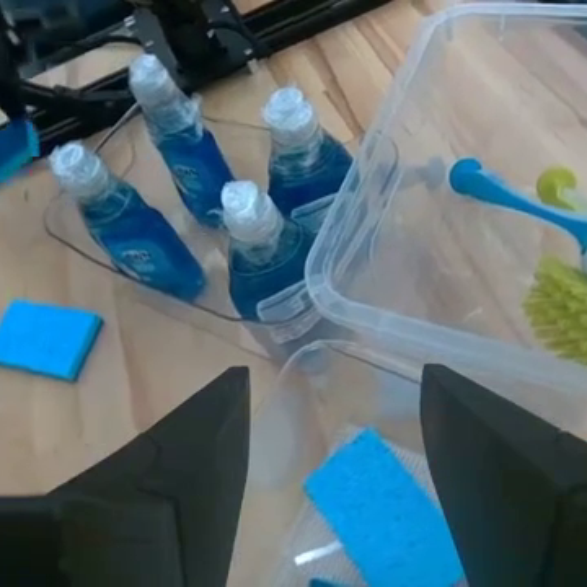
Prompt: Based on the image, should the gripper go right or left to steer clear of the blue sponge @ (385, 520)?
Response: Left.

Prompt: Gripper should back off from the blue sponge. Down or up in the image?
Response: Up.

Prompt: Does forward motion of 80 mm put the gripper's fingertips on the far side of the point level with the blue sponge? (Y/N)
Response: N.

